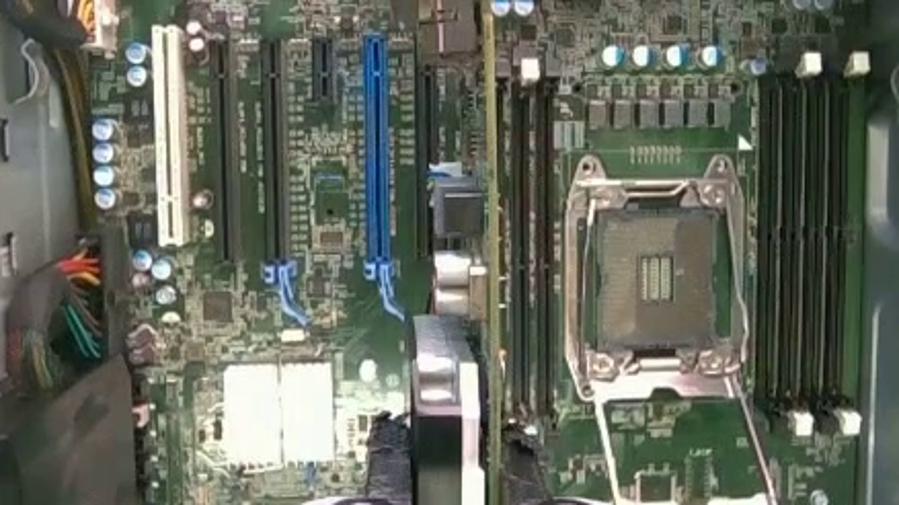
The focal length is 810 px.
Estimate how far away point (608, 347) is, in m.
0.34
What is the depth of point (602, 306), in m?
0.34
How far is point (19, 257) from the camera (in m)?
0.28
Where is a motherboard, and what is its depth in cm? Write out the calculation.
Position in the image: (282, 136)
Edges: (99, 201), (858, 216)
Apparent size = sqrt((858 - 99)^2 + (216 - 201)^2) = 759 px
True size: about 31.5 cm
Depth = focal length * true size / apparent size = 810 * 31.5 / 759 = 33.6 cm
